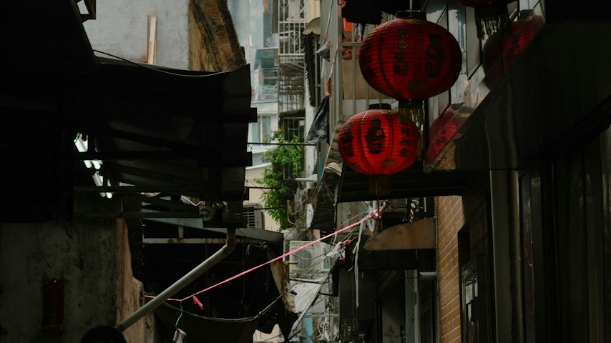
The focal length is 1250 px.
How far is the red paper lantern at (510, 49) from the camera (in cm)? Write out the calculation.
Opposite edges: (542, 17), (485, 84)
Actual size ≈ 43.0 cm
Size in the image = √((542 − 485)² + (84 − 17)²) = 88 px
Depth = focal length × actual size / size in the image = 1250 × 43.0 / 88 = 610.8 cm
